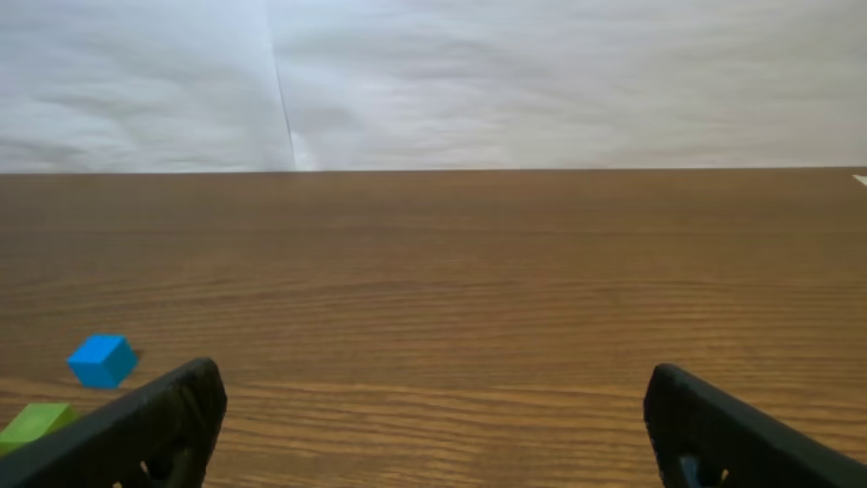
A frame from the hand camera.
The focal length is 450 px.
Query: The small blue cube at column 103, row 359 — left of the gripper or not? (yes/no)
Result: yes
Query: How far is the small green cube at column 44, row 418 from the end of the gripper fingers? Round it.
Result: 29 centimetres
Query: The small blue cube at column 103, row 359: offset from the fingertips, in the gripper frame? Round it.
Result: 23 centimetres to the left, then 14 centimetres down, then 16 centimetres forward
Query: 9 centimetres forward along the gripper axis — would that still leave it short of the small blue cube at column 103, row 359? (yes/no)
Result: yes
